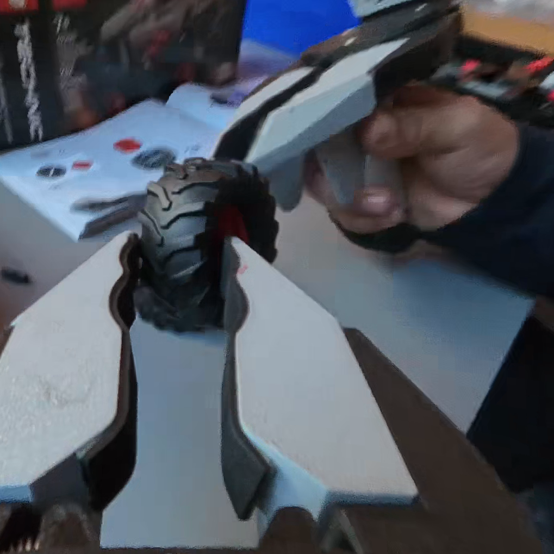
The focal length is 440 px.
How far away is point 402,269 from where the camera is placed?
0.32 m

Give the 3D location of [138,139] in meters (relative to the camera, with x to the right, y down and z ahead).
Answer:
(-0.126, -0.122, 0.372)

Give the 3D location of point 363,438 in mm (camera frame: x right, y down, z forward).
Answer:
(13, 26, 75)

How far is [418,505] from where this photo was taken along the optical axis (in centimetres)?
6.8

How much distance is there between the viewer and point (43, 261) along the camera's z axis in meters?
0.25

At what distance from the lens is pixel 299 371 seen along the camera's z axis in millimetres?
86

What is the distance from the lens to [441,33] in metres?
0.20

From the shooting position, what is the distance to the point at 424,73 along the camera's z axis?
203 millimetres

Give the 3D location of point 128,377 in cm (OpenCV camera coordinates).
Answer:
(-2.8, 1.9, 7.7)

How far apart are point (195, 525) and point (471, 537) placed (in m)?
0.13

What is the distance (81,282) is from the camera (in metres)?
0.10

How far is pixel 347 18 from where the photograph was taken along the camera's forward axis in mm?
603

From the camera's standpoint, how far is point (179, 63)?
0.44 m
